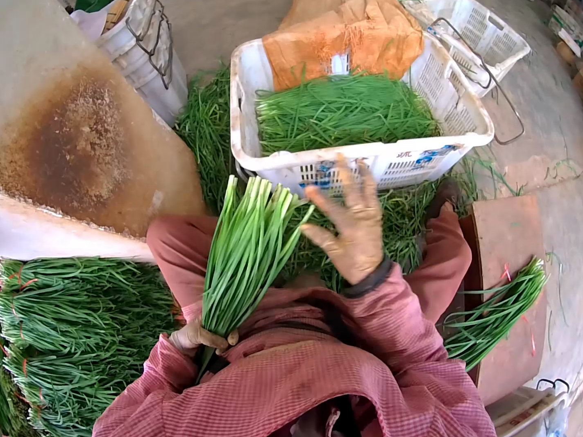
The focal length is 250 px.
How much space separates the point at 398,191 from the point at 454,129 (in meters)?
0.301

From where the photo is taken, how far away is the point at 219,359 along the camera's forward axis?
0.337 m

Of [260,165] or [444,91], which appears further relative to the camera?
[444,91]

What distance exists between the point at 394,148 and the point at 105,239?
2.091ft

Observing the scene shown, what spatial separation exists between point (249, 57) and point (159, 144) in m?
0.392

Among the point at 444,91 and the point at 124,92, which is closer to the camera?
the point at 124,92

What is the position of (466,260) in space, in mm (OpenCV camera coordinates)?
(353, 85, 410)

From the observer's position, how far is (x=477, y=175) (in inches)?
32.26

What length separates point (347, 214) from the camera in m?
0.284

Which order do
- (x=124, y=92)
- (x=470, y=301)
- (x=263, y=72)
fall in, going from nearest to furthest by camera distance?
(x=124, y=92)
(x=470, y=301)
(x=263, y=72)

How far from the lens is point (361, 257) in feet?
0.923

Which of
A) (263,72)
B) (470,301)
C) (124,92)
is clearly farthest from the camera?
(263,72)

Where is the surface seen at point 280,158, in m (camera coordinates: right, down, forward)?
(-0.023, -0.122, 0.503)

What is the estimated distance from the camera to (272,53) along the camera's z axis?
653 mm

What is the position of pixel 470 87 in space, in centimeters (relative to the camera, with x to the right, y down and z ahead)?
(51.3, -36.7, 50.5)

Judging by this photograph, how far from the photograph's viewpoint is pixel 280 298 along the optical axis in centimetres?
43.6

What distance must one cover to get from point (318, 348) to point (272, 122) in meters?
0.706

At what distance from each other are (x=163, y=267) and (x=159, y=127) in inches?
16.08

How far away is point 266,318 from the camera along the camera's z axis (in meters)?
0.408

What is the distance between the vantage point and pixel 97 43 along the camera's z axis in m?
0.443

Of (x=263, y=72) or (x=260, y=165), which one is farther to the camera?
(x=263, y=72)

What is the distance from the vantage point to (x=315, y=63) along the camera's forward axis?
732 mm

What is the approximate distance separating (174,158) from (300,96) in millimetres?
455
